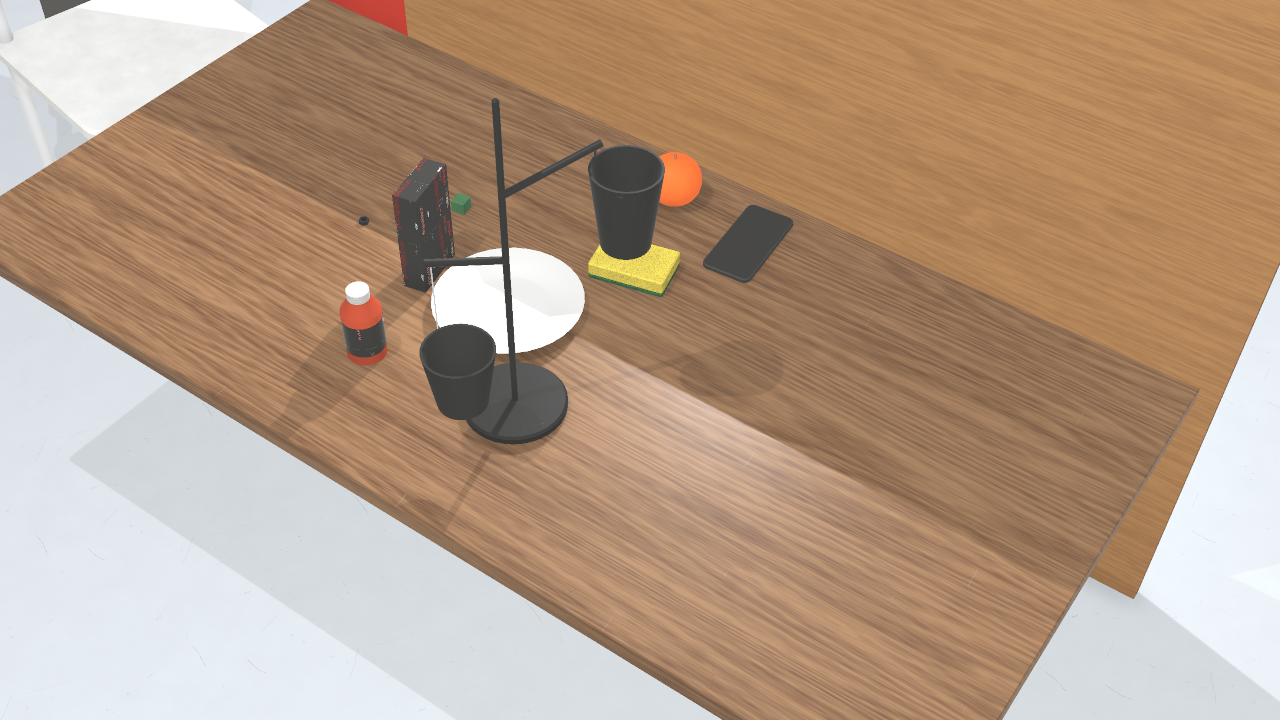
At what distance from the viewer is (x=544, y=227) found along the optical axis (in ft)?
7.13

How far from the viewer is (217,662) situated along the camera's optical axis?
2.49 meters

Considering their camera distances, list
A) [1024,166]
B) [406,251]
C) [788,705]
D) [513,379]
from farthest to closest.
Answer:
[1024,166] → [406,251] → [513,379] → [788,705]

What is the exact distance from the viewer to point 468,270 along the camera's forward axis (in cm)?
208.7

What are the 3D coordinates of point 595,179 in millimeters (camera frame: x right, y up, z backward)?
(-50, 204, -1699)

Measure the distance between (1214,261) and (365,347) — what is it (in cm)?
117.9

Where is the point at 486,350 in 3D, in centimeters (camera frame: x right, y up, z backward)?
(-18.3, 1.1, -179.1)

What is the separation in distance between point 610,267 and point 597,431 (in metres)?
0.28

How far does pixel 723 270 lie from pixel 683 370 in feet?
0.64

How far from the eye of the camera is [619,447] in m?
1.88

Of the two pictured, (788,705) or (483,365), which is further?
(483,365)

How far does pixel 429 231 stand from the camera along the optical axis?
2.02m

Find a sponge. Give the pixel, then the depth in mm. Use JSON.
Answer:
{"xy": [638, 271], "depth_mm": 2071}

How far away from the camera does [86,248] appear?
212.7 cm

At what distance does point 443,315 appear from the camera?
2022 mm

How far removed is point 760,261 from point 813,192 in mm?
407

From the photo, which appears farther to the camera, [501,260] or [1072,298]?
[1072,298]

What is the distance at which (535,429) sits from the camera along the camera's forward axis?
1.88m
